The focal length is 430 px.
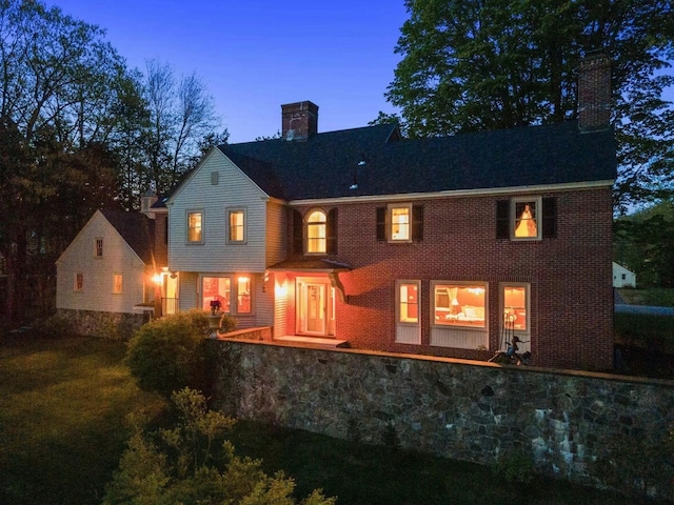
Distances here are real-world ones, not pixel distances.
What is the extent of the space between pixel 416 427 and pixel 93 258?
19544mm

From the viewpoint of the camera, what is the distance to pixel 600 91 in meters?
13.9

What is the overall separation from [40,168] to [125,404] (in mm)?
16307

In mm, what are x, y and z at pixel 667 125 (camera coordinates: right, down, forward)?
(13717, -5272, 18000)

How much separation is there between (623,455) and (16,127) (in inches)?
1103

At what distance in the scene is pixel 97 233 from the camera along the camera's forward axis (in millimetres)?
22344

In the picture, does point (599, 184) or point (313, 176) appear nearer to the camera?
point (599, 184)

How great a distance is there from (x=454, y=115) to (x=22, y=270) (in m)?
26.4

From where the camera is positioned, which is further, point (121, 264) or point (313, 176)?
point (121, 264)

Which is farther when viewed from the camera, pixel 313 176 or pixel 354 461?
pixel 313 176

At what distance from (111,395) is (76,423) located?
5.67 feet

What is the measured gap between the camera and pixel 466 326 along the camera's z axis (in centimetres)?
1405

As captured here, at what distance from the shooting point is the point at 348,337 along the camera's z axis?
1566 cm

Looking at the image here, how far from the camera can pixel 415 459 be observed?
9445mm

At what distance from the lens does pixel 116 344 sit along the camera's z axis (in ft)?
64.4

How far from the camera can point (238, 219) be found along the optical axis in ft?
54.3

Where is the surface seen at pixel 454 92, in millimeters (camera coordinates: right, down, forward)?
(5857, -8010, 21609)

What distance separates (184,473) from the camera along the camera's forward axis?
7.31m

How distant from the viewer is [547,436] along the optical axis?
8.56m

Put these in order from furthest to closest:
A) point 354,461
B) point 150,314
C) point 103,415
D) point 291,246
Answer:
point 150,314
point 291,246
point 103,415
point 354,461

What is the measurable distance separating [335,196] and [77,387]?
10567 millimetres

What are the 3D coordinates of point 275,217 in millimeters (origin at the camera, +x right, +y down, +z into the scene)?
(-2326, -1332, 16359)

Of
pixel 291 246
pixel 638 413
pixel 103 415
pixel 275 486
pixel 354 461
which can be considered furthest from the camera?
pixel 291 246
